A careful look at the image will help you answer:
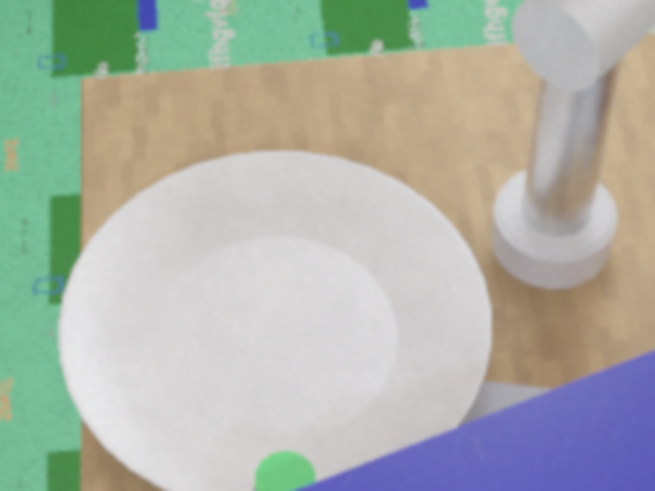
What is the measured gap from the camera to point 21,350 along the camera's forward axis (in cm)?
173.1

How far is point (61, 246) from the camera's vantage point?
181.2cm

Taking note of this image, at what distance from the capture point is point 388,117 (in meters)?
1.070

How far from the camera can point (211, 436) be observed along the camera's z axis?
0.922 meters

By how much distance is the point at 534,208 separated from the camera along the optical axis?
958mm

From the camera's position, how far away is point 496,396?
0.944m

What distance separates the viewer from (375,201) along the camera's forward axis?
1007 millimetres

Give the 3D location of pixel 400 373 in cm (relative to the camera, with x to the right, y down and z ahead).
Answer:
(4.2, 7.3, 94.6)

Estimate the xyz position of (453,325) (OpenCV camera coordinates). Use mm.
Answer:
(73, 46, 954)

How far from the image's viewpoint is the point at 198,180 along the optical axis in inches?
39.91
